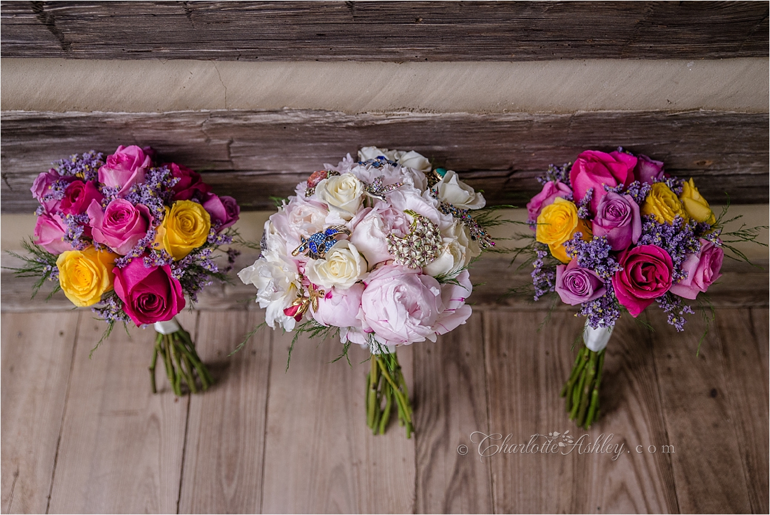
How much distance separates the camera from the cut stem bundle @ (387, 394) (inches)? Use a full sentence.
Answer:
The camera is separated from the cut stem bundle @ (387, 394) by 35.7 inches.
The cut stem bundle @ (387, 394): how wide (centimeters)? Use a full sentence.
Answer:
The width of the cut stem bundle @ (387, 394) is 4.9 centimeters.
